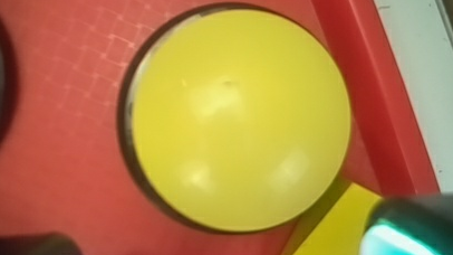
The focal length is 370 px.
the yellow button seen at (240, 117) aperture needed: 7.0 cm
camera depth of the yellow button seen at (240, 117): 11.2 cm
